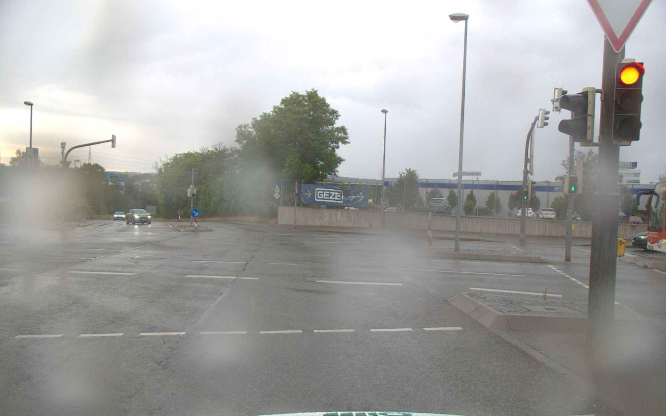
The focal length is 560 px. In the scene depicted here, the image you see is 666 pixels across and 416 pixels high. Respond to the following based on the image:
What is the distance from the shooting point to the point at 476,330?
7.01 meters

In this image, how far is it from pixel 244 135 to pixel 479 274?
4747cm

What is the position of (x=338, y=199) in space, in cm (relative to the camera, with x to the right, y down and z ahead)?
(0, -34, 4264)

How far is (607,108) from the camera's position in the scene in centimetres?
637

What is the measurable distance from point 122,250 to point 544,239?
74.4ft

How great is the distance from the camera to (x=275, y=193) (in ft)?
155

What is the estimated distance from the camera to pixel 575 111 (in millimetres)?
6495

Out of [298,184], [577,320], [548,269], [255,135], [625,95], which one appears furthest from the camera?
[255,135]

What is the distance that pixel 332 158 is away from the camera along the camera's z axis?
4927 centimetres

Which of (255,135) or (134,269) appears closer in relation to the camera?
(134,269)

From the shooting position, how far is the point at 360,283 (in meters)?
11.2

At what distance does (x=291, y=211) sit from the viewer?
151 ft

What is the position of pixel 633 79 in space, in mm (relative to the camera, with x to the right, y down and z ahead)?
(3215, -1300, 6107)

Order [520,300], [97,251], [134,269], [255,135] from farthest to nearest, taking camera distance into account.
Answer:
[255,135] > [97,251] > [134,269] > [520,300]

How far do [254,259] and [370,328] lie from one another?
9.99 meters

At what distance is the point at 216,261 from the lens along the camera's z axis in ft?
52.0

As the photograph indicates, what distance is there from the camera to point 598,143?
20.9 feet

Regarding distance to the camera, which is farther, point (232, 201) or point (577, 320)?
point (232, 201)

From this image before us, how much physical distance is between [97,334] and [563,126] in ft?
19.4

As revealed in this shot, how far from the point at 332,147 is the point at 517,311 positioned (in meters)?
44.3

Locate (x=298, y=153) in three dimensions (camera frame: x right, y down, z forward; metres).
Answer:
(-3.48, -4.28, 48.69)

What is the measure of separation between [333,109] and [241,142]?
20.5 meters

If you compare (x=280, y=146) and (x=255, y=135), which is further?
(x=255, y=135)
